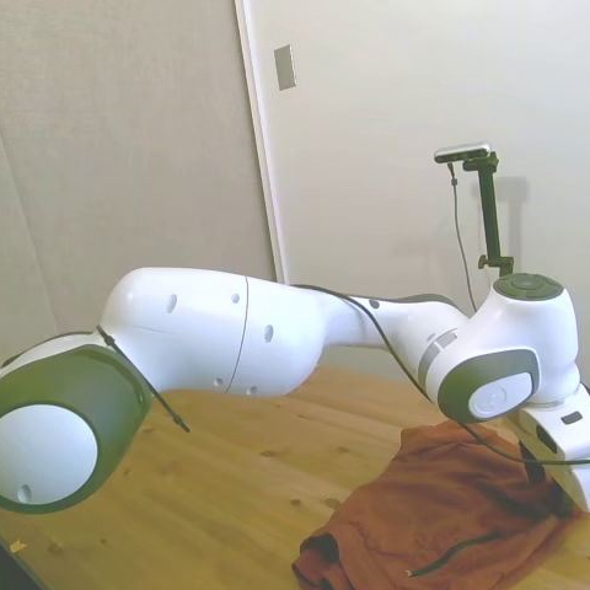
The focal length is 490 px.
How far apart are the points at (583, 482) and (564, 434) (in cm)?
5.2
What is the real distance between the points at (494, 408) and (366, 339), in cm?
15.6
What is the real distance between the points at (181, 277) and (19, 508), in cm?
19.6
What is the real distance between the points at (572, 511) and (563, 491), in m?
0.06
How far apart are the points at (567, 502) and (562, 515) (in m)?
0.03
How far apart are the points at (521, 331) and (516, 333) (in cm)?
0.5
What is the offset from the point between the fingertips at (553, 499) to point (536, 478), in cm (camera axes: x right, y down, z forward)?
-1.7, -2.3, 1.3
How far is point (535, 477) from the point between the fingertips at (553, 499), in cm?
3.4
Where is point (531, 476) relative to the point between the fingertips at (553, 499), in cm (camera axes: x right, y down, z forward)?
-2.3, -2.6, 1.5
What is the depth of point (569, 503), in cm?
61.1
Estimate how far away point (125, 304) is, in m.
0.39
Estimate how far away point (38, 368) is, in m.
0.34
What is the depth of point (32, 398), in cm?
31.9
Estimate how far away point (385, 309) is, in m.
0.57
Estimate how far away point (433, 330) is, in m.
0.55
